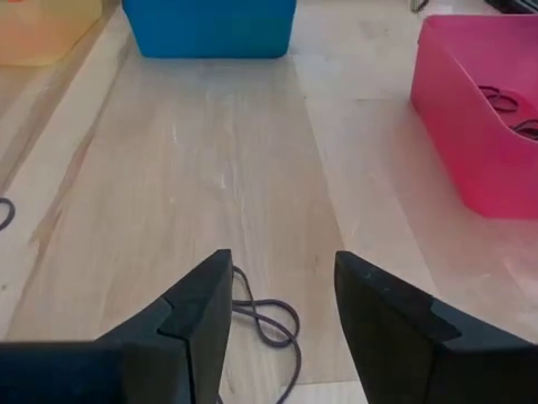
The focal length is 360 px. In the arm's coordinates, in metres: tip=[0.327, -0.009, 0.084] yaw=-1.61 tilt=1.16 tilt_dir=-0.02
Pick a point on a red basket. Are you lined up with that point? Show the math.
Red basket: at (532, 55)
Spot straight below the gripper: (282, 382)
Offset right in the image ≈ 0.240 m
Offset up in the image ≈ 0.264 m
Image right, in the arm's axes = (cos(yaw), sin(yaw)) = (cos(-1.61), sin(-1.61)) = (-0.039, -0.999)
Image up, in the arm's axes = (-sin(yaw), cos(yaw)) = (0.999, -0.039)
Move = offset right × image right + offset up × image up = 0.240 × (-0.039, -0.999) + 0.264 × (0.999, -0.039) = (0.254, -0.250) m
Goal = tip + move = (0.327, -0.009) + (0.254, -0.250) = (0.581, -0.259) m
Distance to move = √(0.254² + (-0.250)²) = 0.356 m
Lined up (within 0.02 m)? 0.356 ≥ 0.02, so no
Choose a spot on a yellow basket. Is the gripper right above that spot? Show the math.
Yellow basket: at (5, 33)
Spot straight below the gripper: (282, 382)
Offset right in the image ≈ -0.270 m
Offset up in the image ≈ 0.323 m
Image right, in the arm's axes = (cos(yaw), sin(yaw)) = (cos(-1.61), sin(-1.61)) = (-0.039, -0.999)
Image up, in the arm's axes = (-sin(yaw), cos(yaw)) = (0.999, -0.039)
Move = offset right × image right + offset up × image up = -0.270 × (-0.039, -0.999) + 0.323 × (0.999, -0.039) = (0.333, 0.257) m
Goal = tip + move = (0.327, -0.009) + (0.333, 0.257) = (0.660, 0.248) m
Distance to move = √(0.333² + 0.257²) = 0.421 m
Lined up (within 0.02 m)? 0.421 ≥ 0.02, so no
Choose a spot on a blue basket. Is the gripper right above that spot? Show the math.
Blue basket: at (184, 28)
Spot straight below the gripper: (282, 382)
Offset right in the image ≈ -0.086 m
Offset up in the image ≈ 0.337 m
Image right, in the arm's axes = (cos(yaw), sin(yaw)) = (cos(-1.61), sin(-1.61)) = (-0.039, -0.999)
Image up, in the arm's axes = (-sin(yaw), cos(yaw)) = (0.999, -0.039)
Move = offset right × image right + offset up × image up = -0.086 × (-0.039, -0.999) + 0.337 × (0.999, -0.039) = (0.340, 0.073) m
Goal = tip + move = (0.327, -0.009) + (0.340, 0.073) = (0.667, 0.064) m
Distance to move = √(0.340² + 0.073²) = 0.348 m
Lined up (within 0.02 m)? 0.348 ≥ 0.02, so no
